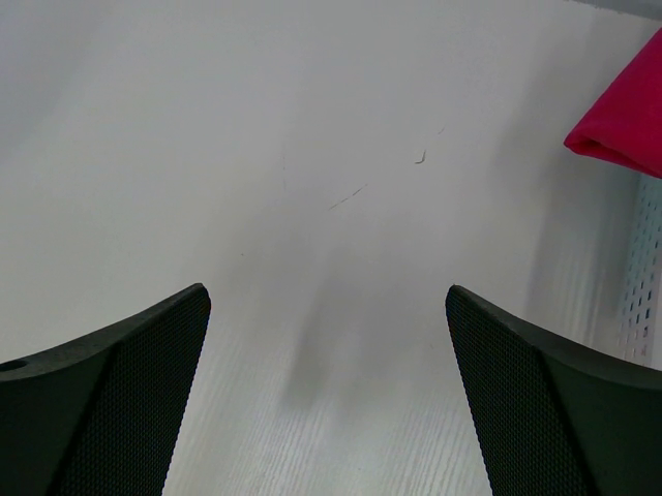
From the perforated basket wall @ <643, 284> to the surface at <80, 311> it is 39 centimetres.
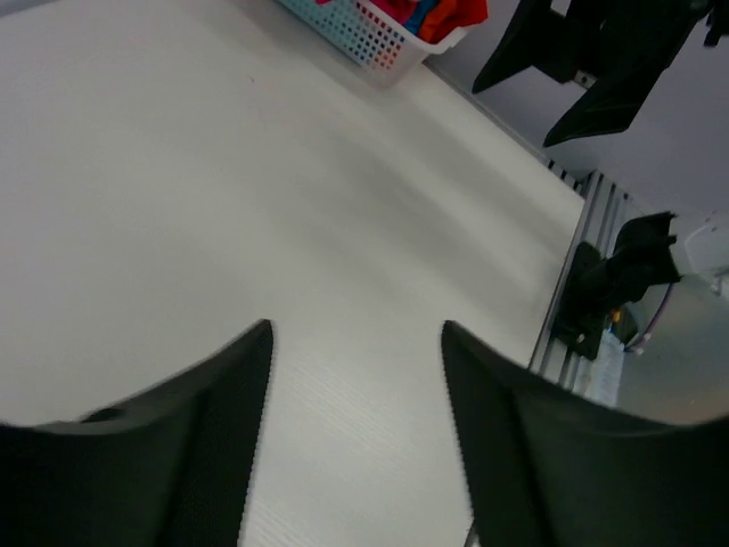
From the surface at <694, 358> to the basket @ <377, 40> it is 68 centimetres.
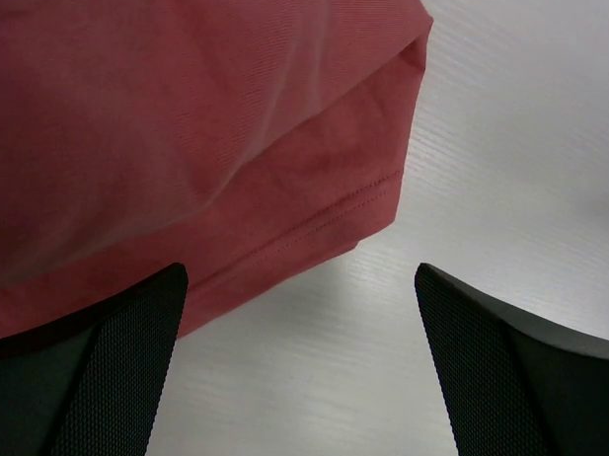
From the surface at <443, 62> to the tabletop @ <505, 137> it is 5 centimetres.
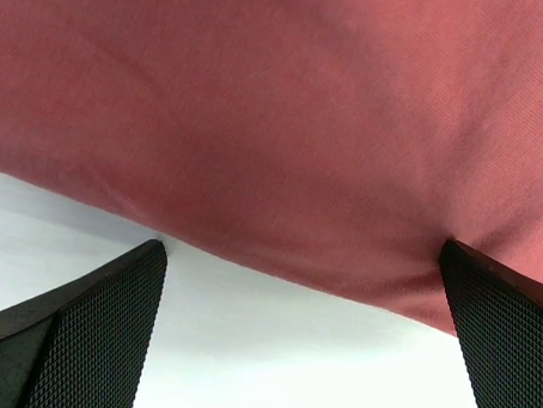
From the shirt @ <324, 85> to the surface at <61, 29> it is 6 centimetres.
